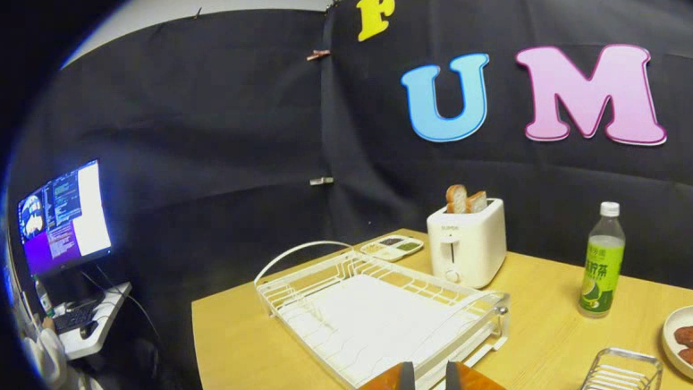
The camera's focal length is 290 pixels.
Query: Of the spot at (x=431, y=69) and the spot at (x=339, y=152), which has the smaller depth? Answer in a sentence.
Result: The spot at (x=431, y=69) is closer.
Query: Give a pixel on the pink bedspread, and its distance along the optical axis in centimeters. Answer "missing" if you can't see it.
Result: missing
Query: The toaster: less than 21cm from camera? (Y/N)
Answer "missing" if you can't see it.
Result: N
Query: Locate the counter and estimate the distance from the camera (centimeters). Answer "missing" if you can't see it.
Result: (x=256, y=369), 37.5cm
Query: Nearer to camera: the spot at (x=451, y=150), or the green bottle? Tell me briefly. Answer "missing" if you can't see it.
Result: Closer: the green bottle
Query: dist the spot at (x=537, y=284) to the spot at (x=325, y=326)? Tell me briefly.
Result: Just about 42.1cm.
